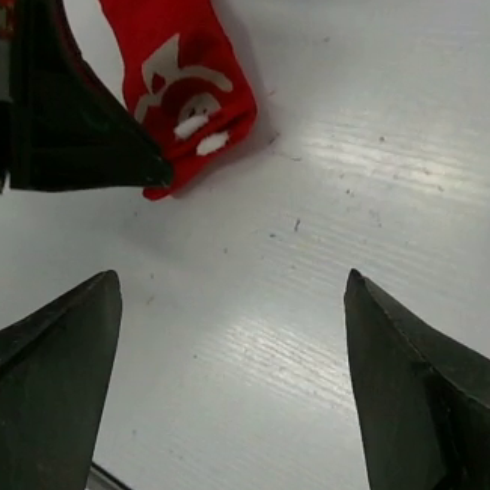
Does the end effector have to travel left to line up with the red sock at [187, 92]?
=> Yes
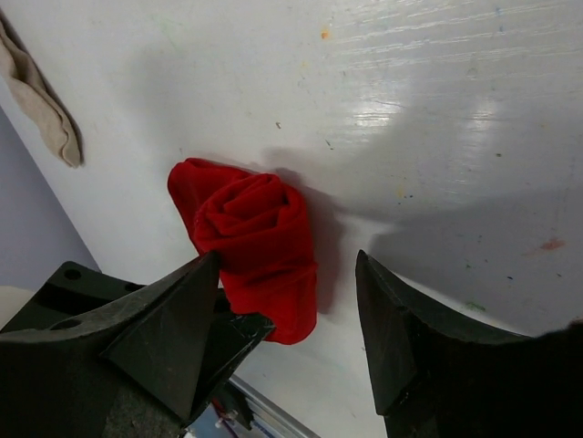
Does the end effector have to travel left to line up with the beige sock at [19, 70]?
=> Yes
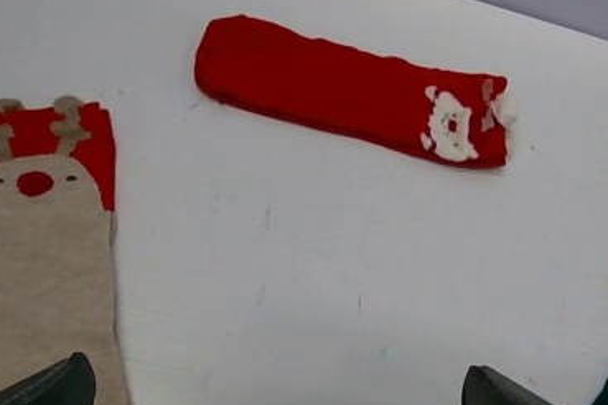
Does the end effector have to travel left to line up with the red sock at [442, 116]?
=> No
